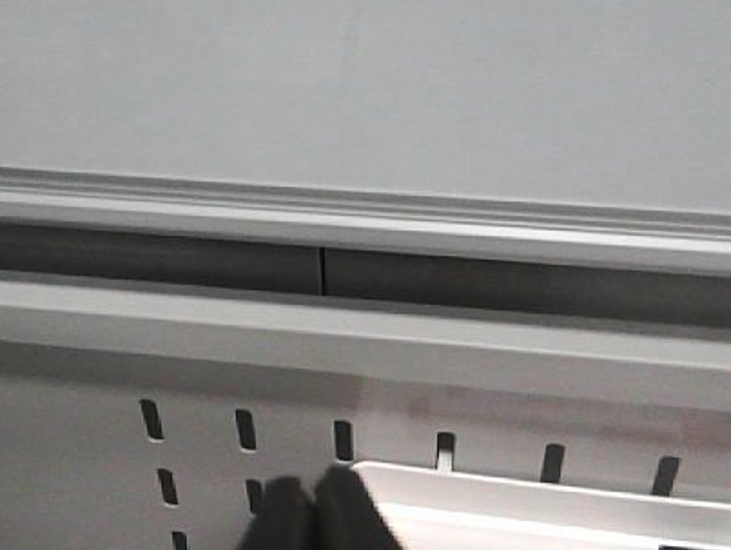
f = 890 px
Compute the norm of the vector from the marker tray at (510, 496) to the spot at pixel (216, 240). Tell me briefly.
About 15.4 cm apart.
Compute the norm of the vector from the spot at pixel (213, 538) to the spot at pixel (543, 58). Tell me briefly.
About 26.5 cm apart.
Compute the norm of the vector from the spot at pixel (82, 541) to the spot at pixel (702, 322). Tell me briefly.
About 29.4 cm apart.
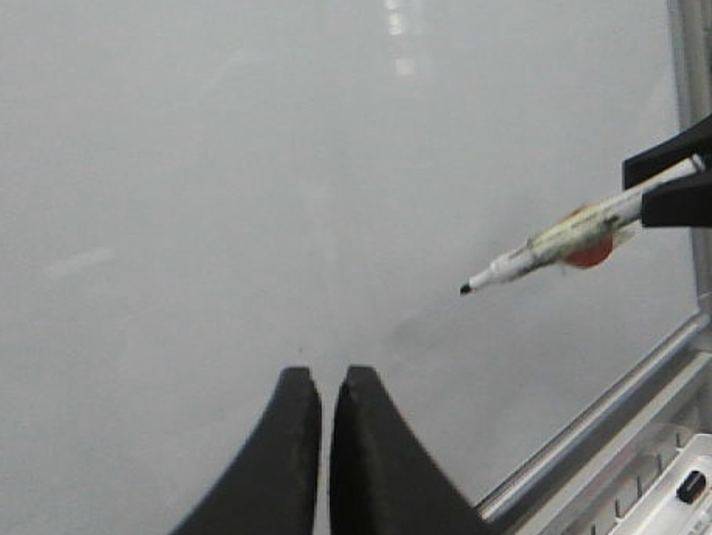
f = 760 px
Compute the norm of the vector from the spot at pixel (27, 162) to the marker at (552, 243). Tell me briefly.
About 23.9 cm apart.
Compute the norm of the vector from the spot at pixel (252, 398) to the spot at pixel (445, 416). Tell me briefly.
About 15.4 cm apart.
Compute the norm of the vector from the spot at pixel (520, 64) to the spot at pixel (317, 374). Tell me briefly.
About 25.3 cm apart.
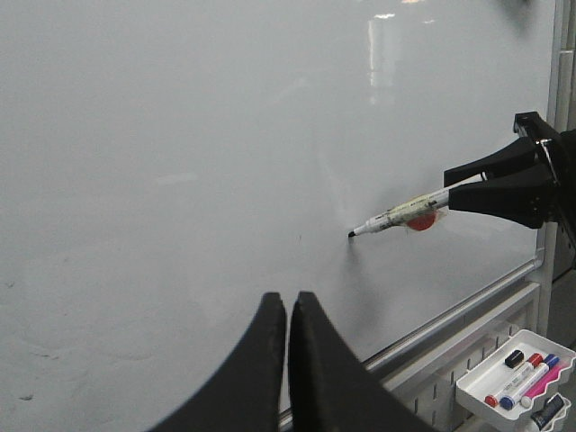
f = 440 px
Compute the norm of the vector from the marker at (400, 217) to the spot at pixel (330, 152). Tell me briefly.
About 8.4 cm apart.
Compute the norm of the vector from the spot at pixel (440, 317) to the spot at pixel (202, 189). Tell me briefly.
About 37.8 cm apart.
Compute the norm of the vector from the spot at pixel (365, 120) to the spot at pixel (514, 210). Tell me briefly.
About 14.6 cm apart.
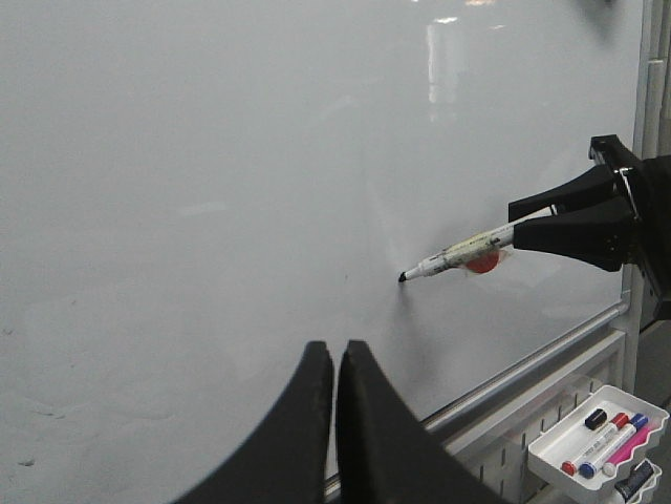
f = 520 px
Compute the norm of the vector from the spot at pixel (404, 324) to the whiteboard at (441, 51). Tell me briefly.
About 22.4 cm apart.
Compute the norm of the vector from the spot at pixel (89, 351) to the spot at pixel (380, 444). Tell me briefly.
About 25.2 cm apart.
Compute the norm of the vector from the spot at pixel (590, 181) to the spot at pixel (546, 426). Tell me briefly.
About 40.4 cm apart.
